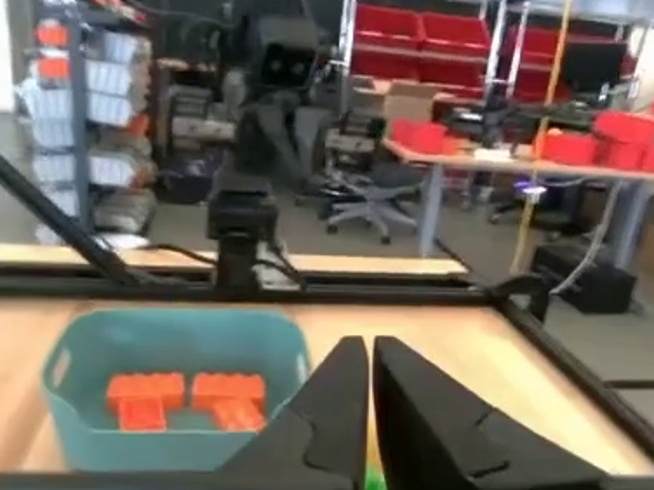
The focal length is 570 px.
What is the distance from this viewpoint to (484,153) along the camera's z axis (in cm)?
269.3

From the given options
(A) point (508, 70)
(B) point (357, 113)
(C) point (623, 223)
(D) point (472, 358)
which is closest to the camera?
(B) point (357, 113)

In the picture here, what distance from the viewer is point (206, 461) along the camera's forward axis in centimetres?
40.7

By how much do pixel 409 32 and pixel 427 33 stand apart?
0.459 ft

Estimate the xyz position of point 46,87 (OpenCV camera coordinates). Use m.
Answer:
(-1.223, -0.684, 2.412)

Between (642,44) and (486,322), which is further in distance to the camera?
(642,44)

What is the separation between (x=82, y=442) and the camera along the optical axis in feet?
1.260

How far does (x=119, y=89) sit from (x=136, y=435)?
239.9cm

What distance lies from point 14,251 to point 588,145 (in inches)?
103.83

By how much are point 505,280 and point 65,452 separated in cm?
59.5

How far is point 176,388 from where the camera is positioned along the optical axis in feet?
1.580

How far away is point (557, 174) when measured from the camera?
262.8cm

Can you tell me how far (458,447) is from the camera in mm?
62

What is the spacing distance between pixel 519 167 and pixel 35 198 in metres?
2.306

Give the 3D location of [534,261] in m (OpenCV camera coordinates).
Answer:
(1.252, 0.102, 3.399)

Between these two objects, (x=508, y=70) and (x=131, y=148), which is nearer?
(x=131, y=148)

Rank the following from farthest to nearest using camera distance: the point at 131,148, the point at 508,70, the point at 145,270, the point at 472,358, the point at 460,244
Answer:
the point at 508,70 > the point at 460,244 > the point at 131,148 > the point at 145,270 > the point at 472,358

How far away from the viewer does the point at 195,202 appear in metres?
3.833

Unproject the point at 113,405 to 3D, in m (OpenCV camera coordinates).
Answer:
(-0.180, 0.136, 0.464)

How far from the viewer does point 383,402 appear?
0.089 meters

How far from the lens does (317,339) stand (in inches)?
25.42

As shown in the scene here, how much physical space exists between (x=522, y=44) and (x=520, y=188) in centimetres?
118.8

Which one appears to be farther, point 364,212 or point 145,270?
point 364,212
